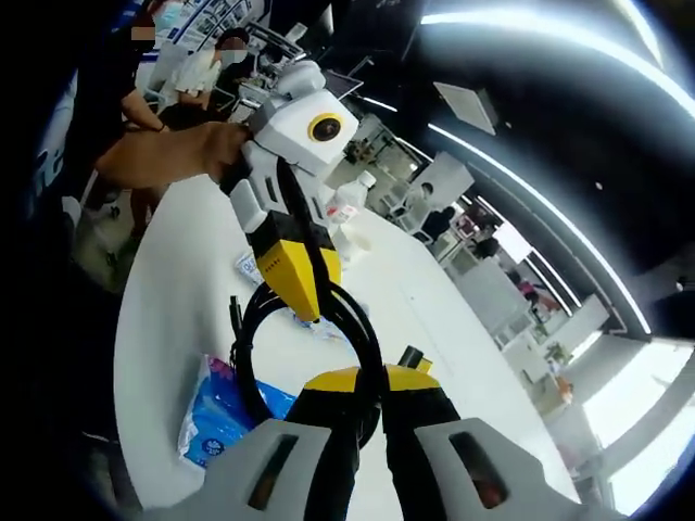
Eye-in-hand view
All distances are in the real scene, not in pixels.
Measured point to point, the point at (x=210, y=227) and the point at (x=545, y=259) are 550 cm apart.
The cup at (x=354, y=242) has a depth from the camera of 42 cm.
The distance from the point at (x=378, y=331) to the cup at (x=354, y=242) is 17 cm.
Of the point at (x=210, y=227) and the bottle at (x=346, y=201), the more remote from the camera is the bottle at (x=346, y=201).
